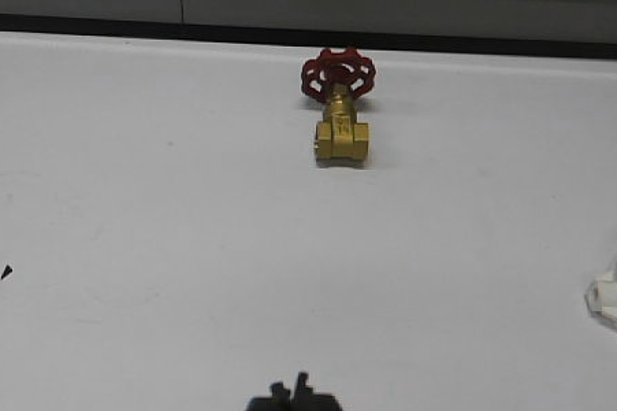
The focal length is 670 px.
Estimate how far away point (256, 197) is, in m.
0.427
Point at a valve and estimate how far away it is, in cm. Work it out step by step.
Position in the image: (337, 77)
Opposite edges: (338, 52), (338, 156)
Apparent span = 156 − 52 = 104 px
Actual span ≈ 7.0 cm
Depth = focal length × actual span / apparent span = 670 × 7.0 / 104 = 45.1 cm
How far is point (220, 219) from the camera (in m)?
0.414
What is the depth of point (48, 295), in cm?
37.4
